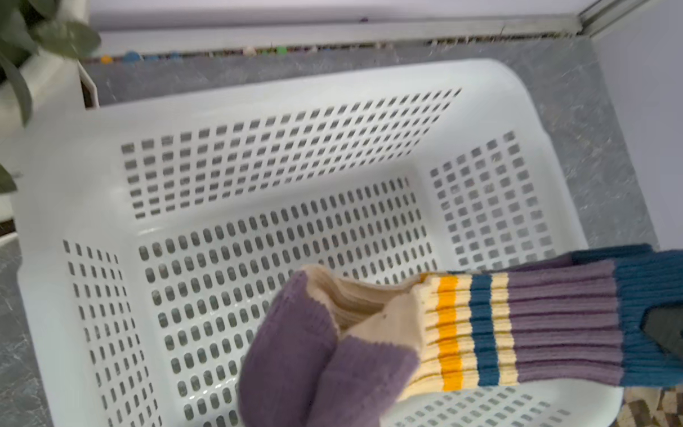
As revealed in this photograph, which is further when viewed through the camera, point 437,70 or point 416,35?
point 416,35

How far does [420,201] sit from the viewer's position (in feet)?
1.247

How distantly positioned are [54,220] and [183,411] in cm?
15.6

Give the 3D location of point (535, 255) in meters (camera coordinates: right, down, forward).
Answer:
(0.146, 0.032, 0.317)

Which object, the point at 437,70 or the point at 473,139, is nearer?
the point at 437,70

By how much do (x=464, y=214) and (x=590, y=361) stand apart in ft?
0.496

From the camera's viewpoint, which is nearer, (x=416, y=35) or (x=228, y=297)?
(x=228, y=297)

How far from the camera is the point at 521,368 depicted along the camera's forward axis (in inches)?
8.66

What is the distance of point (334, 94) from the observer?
0.246 meters

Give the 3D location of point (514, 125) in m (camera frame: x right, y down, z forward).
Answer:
(0.126, -0.059, 0.313)

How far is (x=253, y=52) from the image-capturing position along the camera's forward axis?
0.348 meters

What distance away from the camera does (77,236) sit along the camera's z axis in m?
0.183

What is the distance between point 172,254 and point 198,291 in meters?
0.033

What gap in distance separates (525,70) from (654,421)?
410 millimetres

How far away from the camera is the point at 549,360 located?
221 millimetres

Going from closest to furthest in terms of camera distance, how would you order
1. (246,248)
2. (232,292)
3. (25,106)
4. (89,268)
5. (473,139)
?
(25,106)
(89,268)
(232,292)
(246,248)
(473,139)

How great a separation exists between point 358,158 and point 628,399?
15.58 inches

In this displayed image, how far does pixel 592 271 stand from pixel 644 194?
48.9cm

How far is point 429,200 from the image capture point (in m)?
0.373

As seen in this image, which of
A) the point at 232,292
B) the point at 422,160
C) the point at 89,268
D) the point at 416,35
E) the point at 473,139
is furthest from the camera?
the point at 416,35

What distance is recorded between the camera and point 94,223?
20.9 centimetres

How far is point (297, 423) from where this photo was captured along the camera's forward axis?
0.084m

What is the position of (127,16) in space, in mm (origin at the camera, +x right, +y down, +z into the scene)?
(-174, -148, 301)
